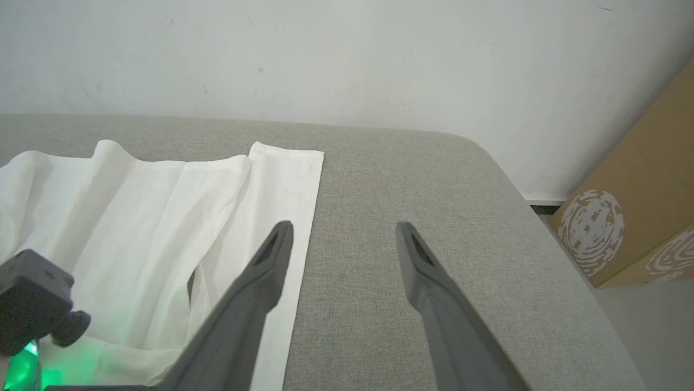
I'd like the distance from the camera to the cardboard box located at (640,218). [centimetres]
Answer:
57.0
From this vantage point, how far off is point (368,56) (centimetres)?
Answer:
55.3
How far is point (454,55) from me, looking through this camera (centimetres)?
Answer:
55.9
Which one is more in the foreground, point (346,184) or point (519,285)?
Answer:
point (519,285)
If I drew a straight line from the cardboard box located at (640,218) to point (346,184), how long would it be (centimetres)?
Answer:
69.9
Which object lies further away from the lens, point (53,238) or point (533,240)?
Answer:
point (533,240)
At what distance from the camera does point (439,251) appear (centimetres)?
Answer:
29.4
